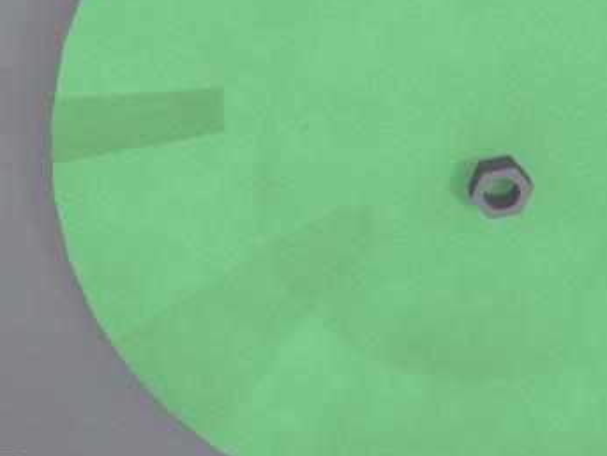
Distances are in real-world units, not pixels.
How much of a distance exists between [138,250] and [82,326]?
0.045 metres

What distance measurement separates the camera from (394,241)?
8.22 inches

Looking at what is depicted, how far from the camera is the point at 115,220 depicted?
0.197 m

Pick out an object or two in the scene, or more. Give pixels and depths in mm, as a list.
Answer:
- nut [505, 200]: 197 mm
- plate [357, 133]: 193 mm

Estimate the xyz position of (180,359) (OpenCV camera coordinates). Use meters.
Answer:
(-0.033, 0.035, 0.220)

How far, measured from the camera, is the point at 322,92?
0.188 metres

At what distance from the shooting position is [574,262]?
0.686 ft

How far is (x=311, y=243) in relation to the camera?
21.0 cm

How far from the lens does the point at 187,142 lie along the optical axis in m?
0.190

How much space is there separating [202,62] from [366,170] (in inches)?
1.89

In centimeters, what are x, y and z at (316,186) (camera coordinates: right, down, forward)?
(0.3, -1.0, 20.1)

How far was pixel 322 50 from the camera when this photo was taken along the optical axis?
0.600ft

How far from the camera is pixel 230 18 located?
174 mm
